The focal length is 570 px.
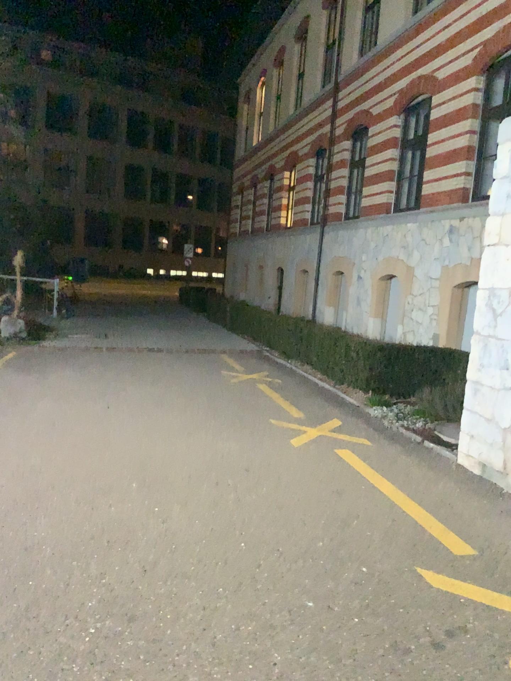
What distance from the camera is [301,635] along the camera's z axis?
2.52 m

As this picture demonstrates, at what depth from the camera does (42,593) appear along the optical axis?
2.73 meters

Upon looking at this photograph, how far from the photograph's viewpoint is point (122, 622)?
255 cm

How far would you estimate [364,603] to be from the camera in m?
2.77

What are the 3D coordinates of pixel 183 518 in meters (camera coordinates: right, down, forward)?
(-0.46, 1.20, 3.65)

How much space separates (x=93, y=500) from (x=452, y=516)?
2.47 meters

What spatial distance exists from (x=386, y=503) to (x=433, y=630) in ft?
4.99

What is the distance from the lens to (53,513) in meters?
3.62

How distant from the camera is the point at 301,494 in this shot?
4.18m

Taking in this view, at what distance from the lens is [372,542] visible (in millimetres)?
3432

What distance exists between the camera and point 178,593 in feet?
9.18

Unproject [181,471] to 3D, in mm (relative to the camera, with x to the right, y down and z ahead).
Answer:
(-590, 1107, 4551)

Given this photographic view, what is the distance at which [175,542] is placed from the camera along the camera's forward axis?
331 cm

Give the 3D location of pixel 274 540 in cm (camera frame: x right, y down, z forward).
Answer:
(12, 125, 341)
